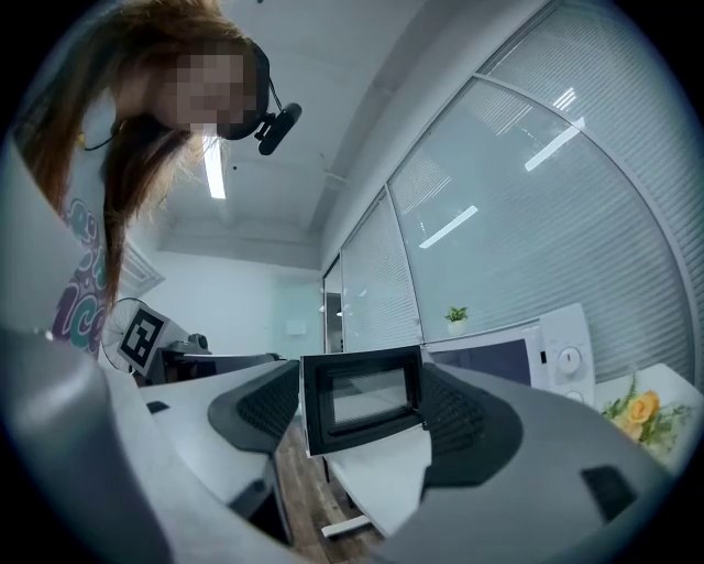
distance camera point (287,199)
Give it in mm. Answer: 2490 mm.
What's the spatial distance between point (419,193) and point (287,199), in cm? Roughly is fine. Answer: 231 cm.
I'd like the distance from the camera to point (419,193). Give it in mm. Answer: 948 mm.
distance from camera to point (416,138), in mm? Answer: 955 mm.
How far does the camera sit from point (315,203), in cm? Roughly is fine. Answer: 254 cm.
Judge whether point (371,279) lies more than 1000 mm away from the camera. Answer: Yep.
